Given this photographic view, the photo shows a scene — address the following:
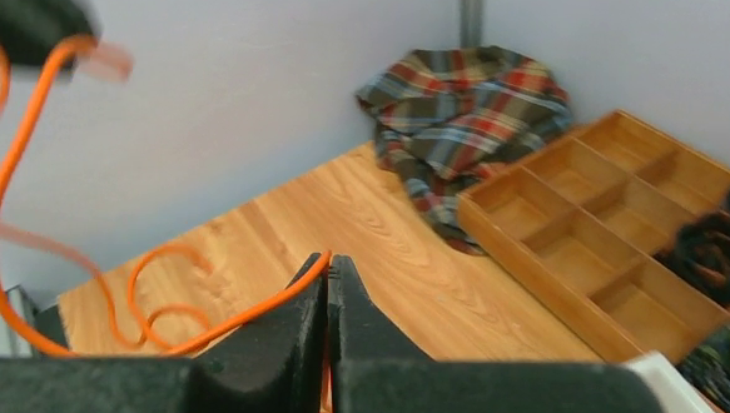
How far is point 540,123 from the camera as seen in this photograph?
71.3 centimetres

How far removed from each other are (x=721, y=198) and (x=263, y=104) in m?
0.56

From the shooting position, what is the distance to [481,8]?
81.2 cm

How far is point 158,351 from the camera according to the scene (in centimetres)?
56.8

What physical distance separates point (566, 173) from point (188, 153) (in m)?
0.48

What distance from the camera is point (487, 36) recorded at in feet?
2.75

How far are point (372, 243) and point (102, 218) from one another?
34.5cm

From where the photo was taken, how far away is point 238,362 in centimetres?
7.5

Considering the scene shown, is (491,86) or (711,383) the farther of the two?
(491,86)

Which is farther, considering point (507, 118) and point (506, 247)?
point (507, 118)

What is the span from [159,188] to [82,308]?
0.17 meters

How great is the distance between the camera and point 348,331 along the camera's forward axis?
9.0 cm

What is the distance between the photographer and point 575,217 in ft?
1.92

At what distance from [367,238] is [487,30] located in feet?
1.32

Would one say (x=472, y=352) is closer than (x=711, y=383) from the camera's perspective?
No

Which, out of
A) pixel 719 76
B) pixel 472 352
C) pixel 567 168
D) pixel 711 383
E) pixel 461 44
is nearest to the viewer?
pixel 711 383

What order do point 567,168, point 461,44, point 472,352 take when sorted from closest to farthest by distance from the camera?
point 472,352 < point 567,168 < point 461,44

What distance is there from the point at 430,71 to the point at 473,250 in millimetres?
313

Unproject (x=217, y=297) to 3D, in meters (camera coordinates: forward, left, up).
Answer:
(0.613, 0.169, -0.104)

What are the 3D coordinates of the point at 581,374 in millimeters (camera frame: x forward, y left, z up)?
(34, -13, -10)

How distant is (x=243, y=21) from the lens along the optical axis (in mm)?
643

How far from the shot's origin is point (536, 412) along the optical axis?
3.2 centimetres

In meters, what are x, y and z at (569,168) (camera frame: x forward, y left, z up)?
(0.668, -0.251, 0.047)
